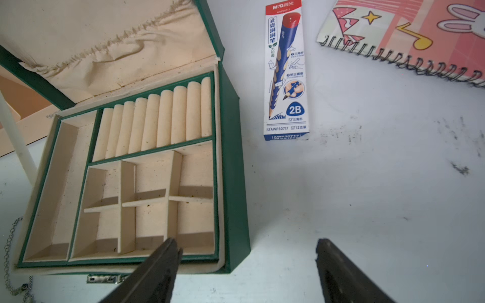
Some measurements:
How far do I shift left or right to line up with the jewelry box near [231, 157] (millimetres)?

My estimate is 13 millimetres to the left.

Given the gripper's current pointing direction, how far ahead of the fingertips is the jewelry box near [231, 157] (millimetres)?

Roughly 75 millimetres.

